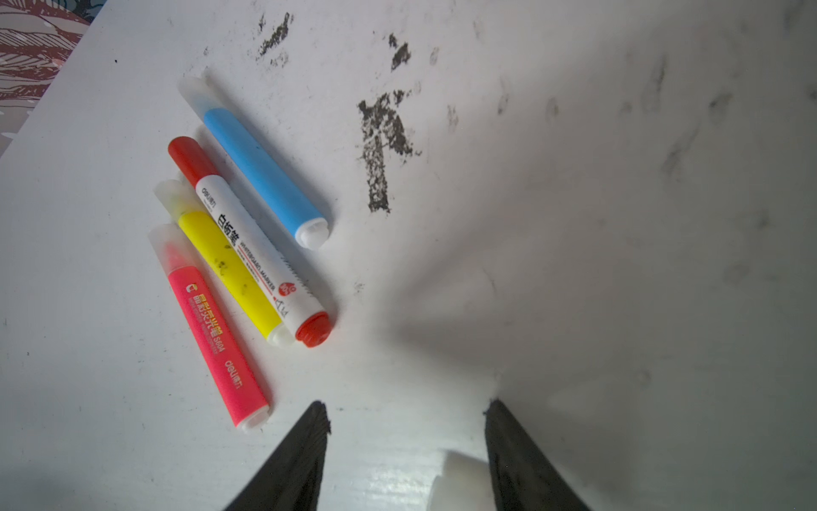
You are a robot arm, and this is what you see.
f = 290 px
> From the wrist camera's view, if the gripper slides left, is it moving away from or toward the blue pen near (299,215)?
Toward
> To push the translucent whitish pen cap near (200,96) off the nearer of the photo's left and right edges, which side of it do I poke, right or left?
Right
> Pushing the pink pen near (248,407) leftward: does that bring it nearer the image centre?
No
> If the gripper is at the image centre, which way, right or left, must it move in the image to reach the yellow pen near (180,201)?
Left
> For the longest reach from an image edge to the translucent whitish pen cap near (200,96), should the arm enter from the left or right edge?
Right
